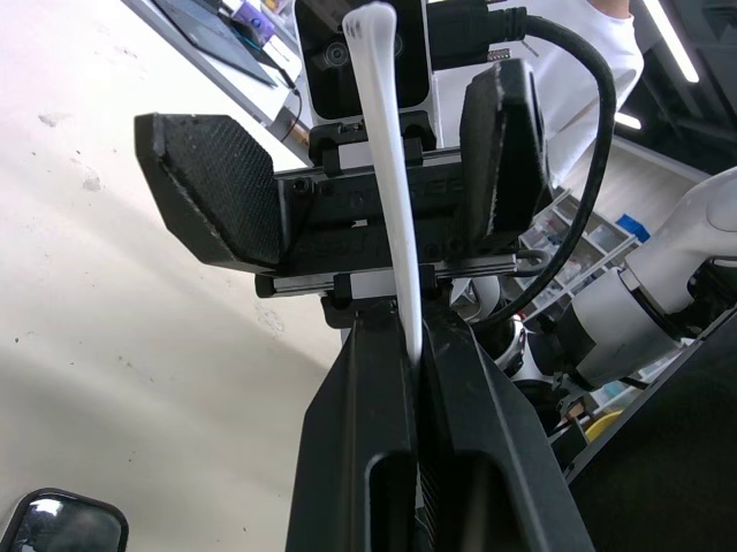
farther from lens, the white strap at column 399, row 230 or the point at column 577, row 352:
The point at column 577, row 352
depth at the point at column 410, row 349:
3 inches
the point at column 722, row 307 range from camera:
10 inches
